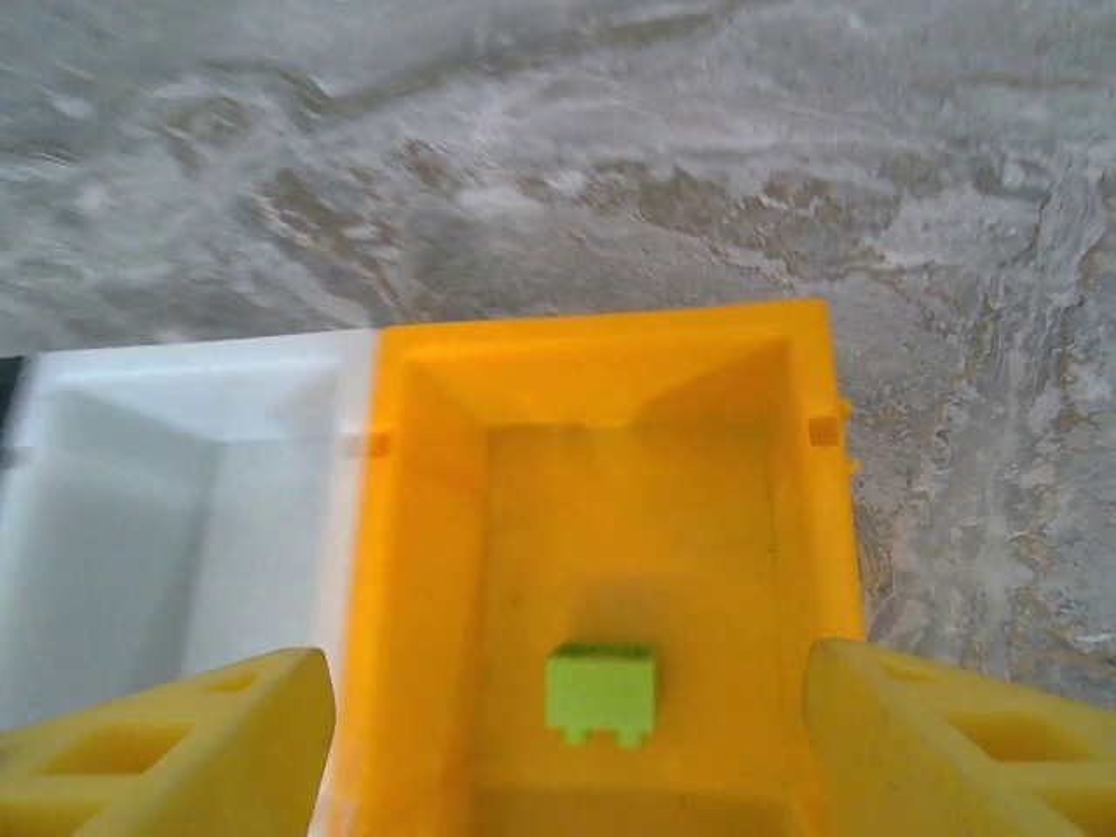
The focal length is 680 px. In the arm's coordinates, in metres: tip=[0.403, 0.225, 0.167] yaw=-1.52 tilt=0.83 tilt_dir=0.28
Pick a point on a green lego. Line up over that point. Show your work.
Green lego: at (602, 693)
Spot straight below the gripper: (659, 673)
Offset right in the picture ≈ -0.016 m
Offset up in the picture ≈ -0.004 m
Picture right, in the arm's axes = (cos(yaw), sin(yaw)) = (cos(-1.52), sin(-1.52)) = (0.051, -0.999)
Picture up, in the arm's axes = (-sin(yaw), cos(yaw)) = (0.999, 0.051)
Move = offset right * picture right + offset up * picture up = -0.016 * (0.051, -0.999) + (-0.004) * (0.999, 0.051) = (-0.005, 0.016) m
Target = tip + move = (0.403, 0.225) + (-0.005, 0.016) = (0.398, 0.241) m
Distance to move = sqrt((-0.005)^2 + 0.016^2) = 0.017 m
Already lined up (within 0.02 m)? 0.017 < 0.02, so yes
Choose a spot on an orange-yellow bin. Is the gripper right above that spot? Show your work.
Orange-yellow bin: at (823, 490)
Spot straight below the gripper: (659, 673)
Offset right in the picture ≈ 0.045 m
Offset up in the picture ≈ 0.039 m
Picture right, in the arm's axes = (cos(yaw), sin(yaw)) = (cos(-1.52), sin(-1.52)) = (0.051, -0.999)
Picture up, in the arm's axes = (-sin(yaw), cos(yaw)) = (0.999, 0.051)
Move = offset right * picture right + offset up * picture up = 0.045 * (0.051, -0.999) + 0.039 * (0.999, 0.051) = (0.041, -0.043) m
Target = tip + move = (0.403, 0.225) + (0.041, -0.043) = (0.444, 0.182) m
Distance to move = sqrt(0.041^2 + (-0.043)^2) = 0.059 m
Lined up (within 0.02 m)? 0.059 >= 0.02, so no
